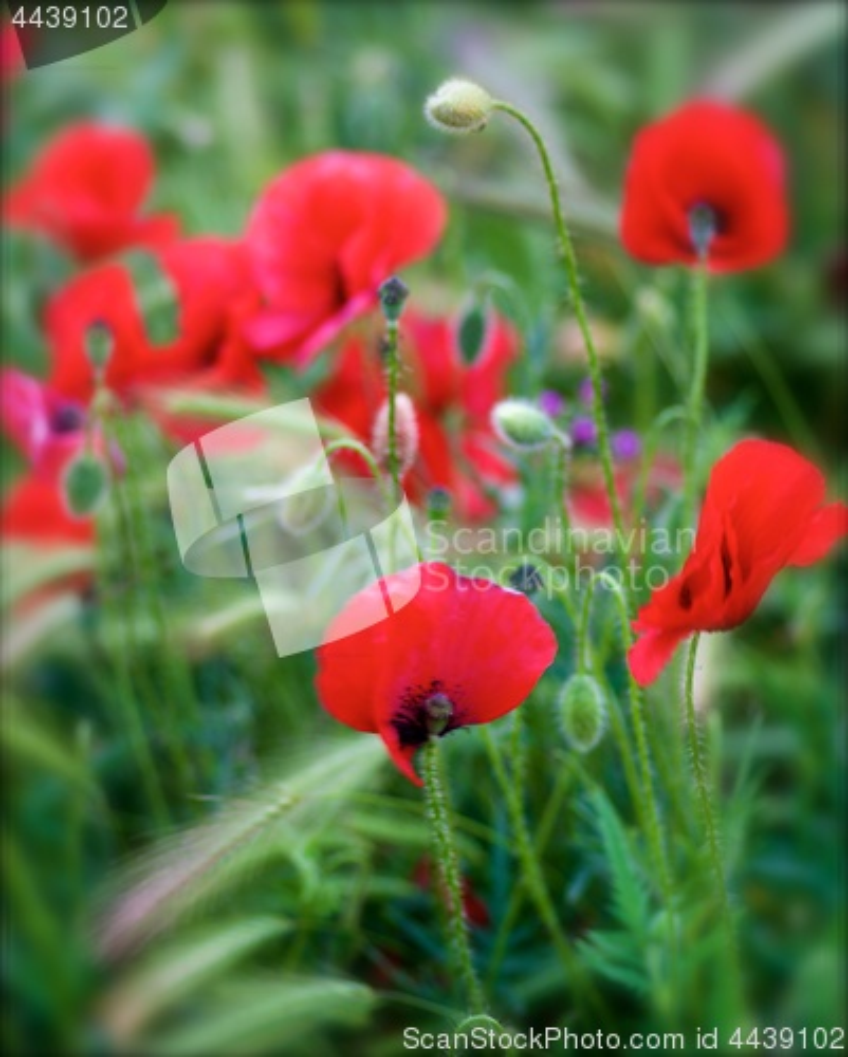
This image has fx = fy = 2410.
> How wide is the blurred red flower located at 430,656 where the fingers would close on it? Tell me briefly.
The blurred red flower located at 430,656: about 6 cm.
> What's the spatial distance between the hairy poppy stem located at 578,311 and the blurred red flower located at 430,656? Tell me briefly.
Roughly 11 cm.
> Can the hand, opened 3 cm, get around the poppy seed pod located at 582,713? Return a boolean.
True
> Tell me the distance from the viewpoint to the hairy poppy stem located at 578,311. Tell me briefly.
Estimated at 68 cm.
